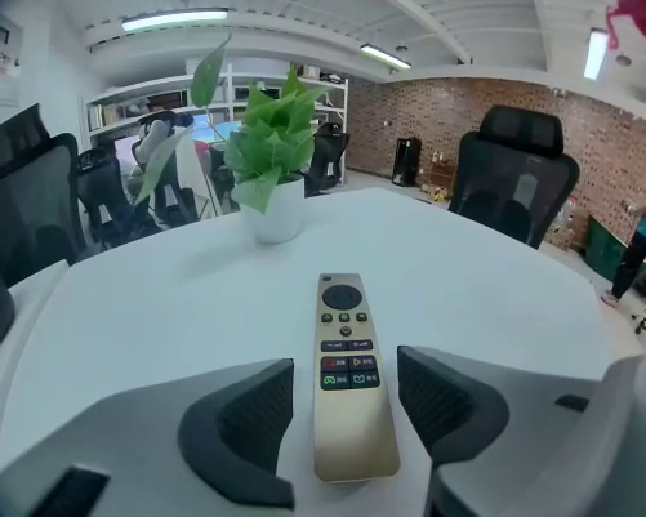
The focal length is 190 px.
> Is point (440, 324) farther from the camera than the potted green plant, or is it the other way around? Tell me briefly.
The farther one is the potted green plant.
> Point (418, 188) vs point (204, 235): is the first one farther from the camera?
Yes
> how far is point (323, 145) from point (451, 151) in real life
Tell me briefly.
It's about 2.88 meters.
